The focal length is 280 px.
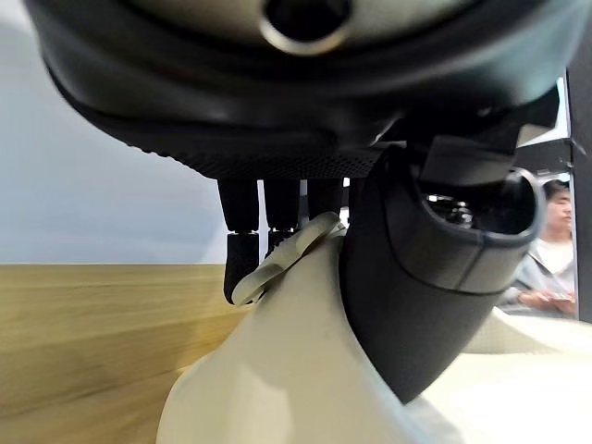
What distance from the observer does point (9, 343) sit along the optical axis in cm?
14.1

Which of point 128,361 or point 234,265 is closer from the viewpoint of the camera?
point 234,265

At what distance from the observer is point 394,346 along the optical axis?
0.271 ft

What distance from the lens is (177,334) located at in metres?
0.21

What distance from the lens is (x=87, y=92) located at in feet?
0.18

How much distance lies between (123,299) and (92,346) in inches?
1.25

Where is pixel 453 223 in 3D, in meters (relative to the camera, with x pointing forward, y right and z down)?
(0.062, 0.032, -0.002)

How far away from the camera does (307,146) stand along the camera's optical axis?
0.211ft

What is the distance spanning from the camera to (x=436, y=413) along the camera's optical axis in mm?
131

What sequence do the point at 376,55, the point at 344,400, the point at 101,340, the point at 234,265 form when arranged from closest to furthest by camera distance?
the point at 376,55 → the point at 344,400 → the point at 234,265 → the point at 101,340

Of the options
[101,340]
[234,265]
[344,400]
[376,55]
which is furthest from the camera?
[101,340]

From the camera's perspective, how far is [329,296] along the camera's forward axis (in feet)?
0.30

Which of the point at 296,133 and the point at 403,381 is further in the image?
the point at 403,381

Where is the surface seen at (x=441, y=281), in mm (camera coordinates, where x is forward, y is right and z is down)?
(67, 31, 12)

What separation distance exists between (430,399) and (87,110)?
0.17 m

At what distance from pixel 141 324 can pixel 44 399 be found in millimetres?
59

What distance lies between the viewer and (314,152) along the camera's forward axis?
66 mm

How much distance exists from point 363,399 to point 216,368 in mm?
78

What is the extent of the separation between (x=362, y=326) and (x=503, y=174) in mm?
54

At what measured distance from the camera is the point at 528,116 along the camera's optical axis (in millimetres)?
57

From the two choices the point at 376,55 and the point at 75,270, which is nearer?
the point at 376,55

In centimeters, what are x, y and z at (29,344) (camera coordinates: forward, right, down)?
(14.6, -14.8, 5.9)

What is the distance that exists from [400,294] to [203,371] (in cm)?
11.0
